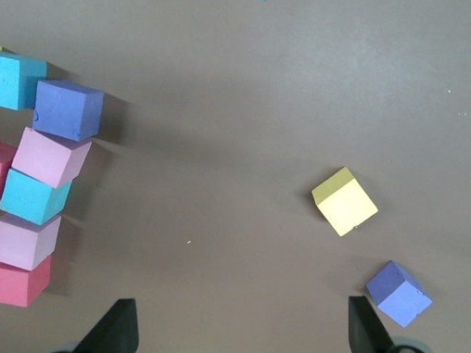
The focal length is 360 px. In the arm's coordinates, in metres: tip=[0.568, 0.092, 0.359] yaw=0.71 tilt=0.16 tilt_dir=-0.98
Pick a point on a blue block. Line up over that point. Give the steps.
Blue block: pixel (4, 77)
Going straight down, the gripper lands at: (261, 144)
Error right in the picture ≈ -0.309 m
Error up in the picture ≈ 0.099 m
Picture right, in the arm's axes = (cos(yaw), sin(yaw)) = (cos(0.71), sin(0.71)) = (0.758, 0.652)
Picture up, in the arm's axes = (-sin(yaw), cos(yaw)) = (-0.652, 0.758)
Move = error right × picture right + error up × picture up = -0.309 × (0.758, 0.652) + 0.099 × (-0.652, 0.758) = (-0.299, -0.126) m
New position = tip + move = (0.568, 0.092) + (-0.299, -0.126) = (0.269, -0.034) m
Distance to move = √((-0.299)² + (-0.126)²) = 0.324 m
Lined up already (within 0.02 m)? 0.324 ≥ 0.02, so no
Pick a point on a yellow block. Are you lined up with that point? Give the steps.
Yellow block: pixel (342, 201)
Going straight down, the gripper lands at: (261, 144)
Error right in the picture ≈ 0.108 m
Error up in the picture ≈ -0.066 m
Picture right, in the arm's axes = (cos(yaw), sin(yaw)) = (cos(0.71), sin(0.71)) = (0.758, 0.652)
Picture up, in the arm's axes = (-sin(yaw), cos(yaw)) = (-0.652, 0.758)
Move = error right × picture right + error up × picture up = 0.108 × (0.758, 0.652) + (-0.066) × (-0.652, 0.758) = (0.125, 0.020) m
New position = tip + move = (0.568, 0.092) + (0.125, 0.020) = (0.693, 0.112) m
Distance to move = √(0.125² + 0.020²) = 0.127 m
Lined up (within 0.02 m)? 0.127 ≥ 0.02, so no
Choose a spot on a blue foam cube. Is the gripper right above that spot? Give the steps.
Blue foam cube: pixel (398, 294)
Going straight down, the gripper lands at: (261, 144)
Error right in the picture ≈ 0.197 m
Error up in the picture ≈ -0.211 m
Picture right, in the arm's axes = (cos(yaw), sin(yaw)) = (cos(0.71), sin(0.71)) = (0.758, 0.652)
Picture up, in the arm's axes = (-sin(yaw), cos(yaw)) = (-0.652, 0.758)
Move = error right × picture right + error up × picture up = 0.197 × (0.758, 0.652) + (-0.211) × (-0.652, 0.758) = (0.287, -0.031) m
New position = tip + move = (0.568, 0.092) + (0.287, -0.031) = (0.855, 0.061) m
Distance to move = √(0.287² + (-0.031)²) = 0.289 m
Lined up (within 0.02 m)? 0.289 ≥ 0.02, so no
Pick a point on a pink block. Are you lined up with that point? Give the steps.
Pink block: pixel (52, 159)
Going straight down, the gripper lands at: (261, 144)
Error right in the picture ≈ -0.268 m
Error up in the picture ≈ -0.003 m
Picture right, in the arm's axes = (cos(yaw), sin(yaw)) = (cos(0.71), sin(0.71)) = (0.758, 0.652)
Picture up, in the arm's axes = (-sin(yaw), cos(yaw)) = (-0.652, 0.758)
Move = error right × picture right + error up × picture up = -0.268 × (0.758, 0.652) + (-0.003) × (-0.652, 0.758) = (-0.201, -0.177) m
New position = tip + move = (0.568, 0.092) + (-0.201, -0.177) = (0.367, -0.085) m
Distance to move = √((-0.201)² + (-0.177)²) = 0.268 m
Lined up (within 0.02 m)? 0.268 ≥ 0.02, so no
